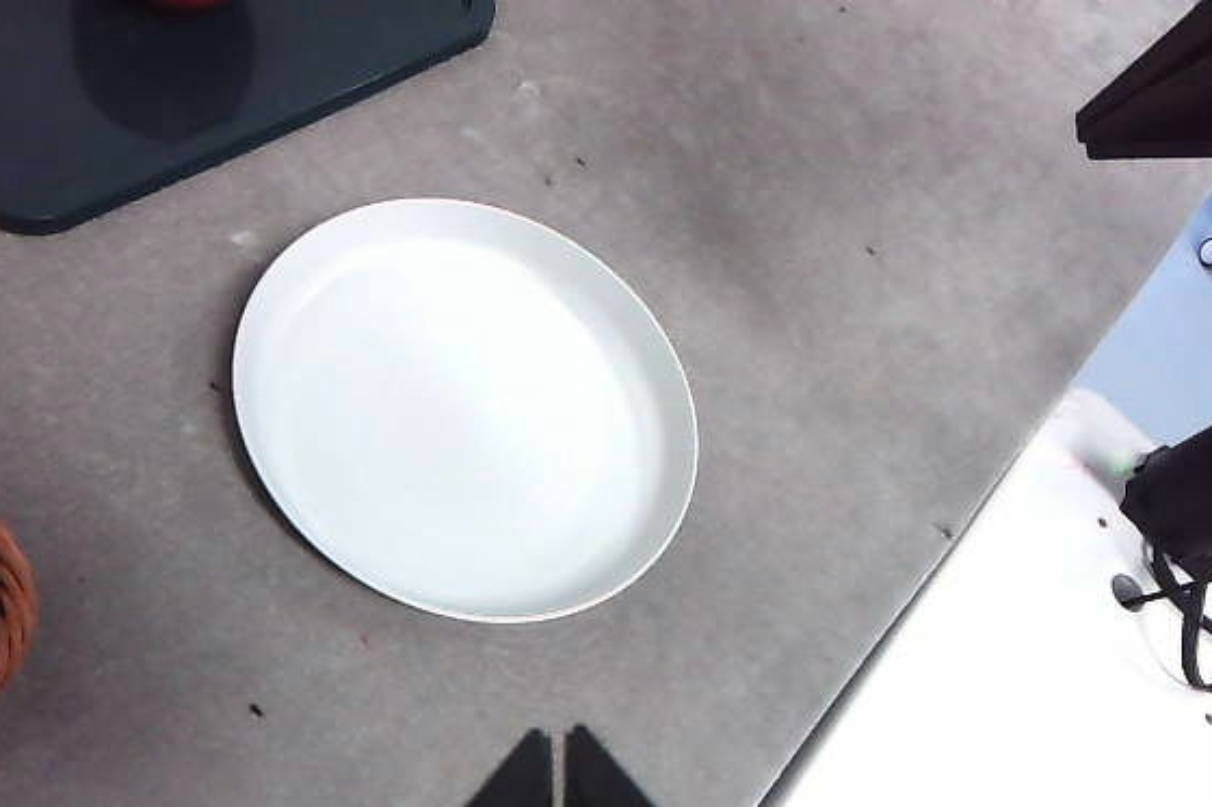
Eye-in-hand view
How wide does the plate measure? 0.187 m.
